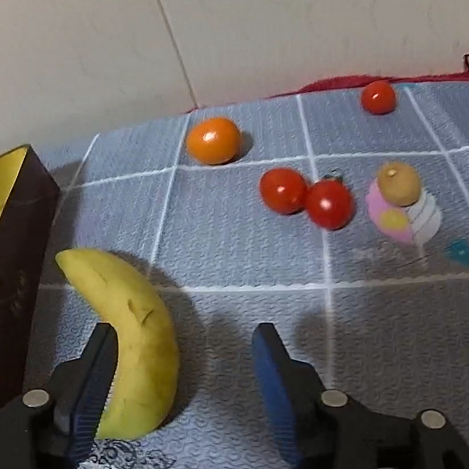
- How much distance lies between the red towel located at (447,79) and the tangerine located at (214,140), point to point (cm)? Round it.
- About 26 cm.
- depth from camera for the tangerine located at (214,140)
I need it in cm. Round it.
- About 24 cm.
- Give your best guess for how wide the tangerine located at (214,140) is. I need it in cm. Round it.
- About 4 cm.
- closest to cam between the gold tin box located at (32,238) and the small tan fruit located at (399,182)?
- The small tan fruit.
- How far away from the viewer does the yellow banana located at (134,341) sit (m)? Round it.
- About 0.15 m.
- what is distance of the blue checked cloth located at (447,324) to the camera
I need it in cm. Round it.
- About 13 cm.
